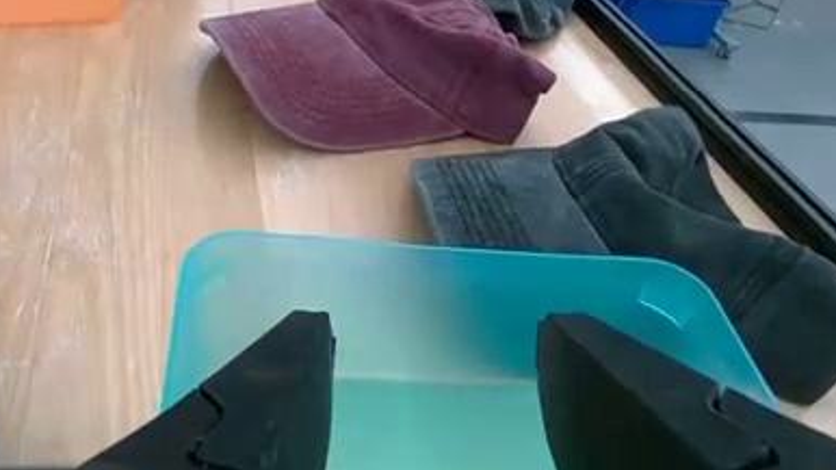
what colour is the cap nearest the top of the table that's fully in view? it's a maroon or dark purplish red.
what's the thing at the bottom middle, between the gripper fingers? a teal plastic tray
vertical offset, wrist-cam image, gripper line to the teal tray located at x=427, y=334 down by 0.083 m
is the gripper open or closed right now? it's open, with a wide gap between the two fingers.
